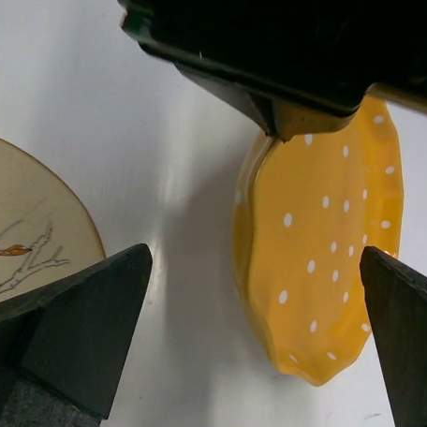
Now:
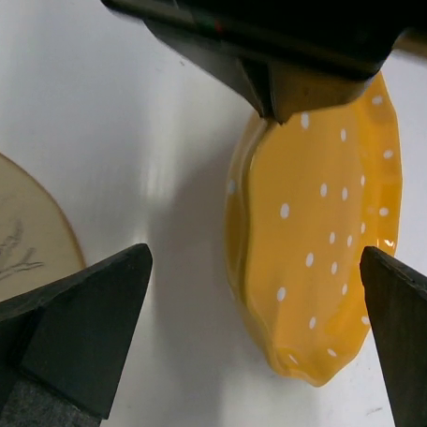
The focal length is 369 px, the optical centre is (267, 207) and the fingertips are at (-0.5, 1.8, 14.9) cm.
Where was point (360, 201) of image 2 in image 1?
[361, 214]
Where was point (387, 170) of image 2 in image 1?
[388, 185]
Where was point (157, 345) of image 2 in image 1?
[166, 342]
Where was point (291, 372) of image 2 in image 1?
[291, 369]
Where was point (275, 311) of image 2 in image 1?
[277, 312]
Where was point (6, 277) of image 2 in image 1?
[36, 272]
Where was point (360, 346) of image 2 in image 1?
[359, 350]
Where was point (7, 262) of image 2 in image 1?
[38, 258]
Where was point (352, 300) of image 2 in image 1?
[353, 307]
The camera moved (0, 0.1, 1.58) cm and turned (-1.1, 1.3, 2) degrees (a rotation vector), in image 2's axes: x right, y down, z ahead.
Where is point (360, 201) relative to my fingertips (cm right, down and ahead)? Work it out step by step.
Match in image 1: (361, 214)
Lens distortion: small
Without the rotation = (361, 214) rotated by (1.1, -1.3, -2) degrees = (352, 204)
Parallax in x = 352 - 360 = -8 px, too small to triangulate
Depth ≈ 27.0 cm
Right of the camera = (x - centre x) * depth / focal length = (360 - 267) * 27.0 / 369 = 6.8 cm
Down from the camera = (y - centre y) * depth / focal length = (201 - 207) * 27.0 / 369 = -0.4 cm
Offset = (right, down, depth) - fingertips = (6.8, -0.4, 27.0) - (-0.5, 1.8, 14.9) = (7.3, -2.2, 12.1) cm
Between the fingers? no
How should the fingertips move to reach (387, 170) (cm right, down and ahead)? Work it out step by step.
Match in image 1: (388, 185)
Lens distortion: small
Without the rotation = (388, 185) rotated by (1.1, -1.3, -2) degrees = (378, 174)
Parallax in x = 378 - 387 = -9 px, too small to triangulate
Depth ≈ 28.3 cm
Right of the camera = (x - centre x) * depth / focal length = (387 - 267) * 28.3 / 369 = 9.2 cm
Down from the camera = (y - centre y) * depth / focal length = (170 - 207) * 28.3 / 369 = -2.8 cm
Offset = (right, down, depth) - fingertips = (9.2, -2.8, 28.3) - (-0.5, 1.8, 14.9) = (9.7, -4.6, 13.4) cm
Between the fingers? no
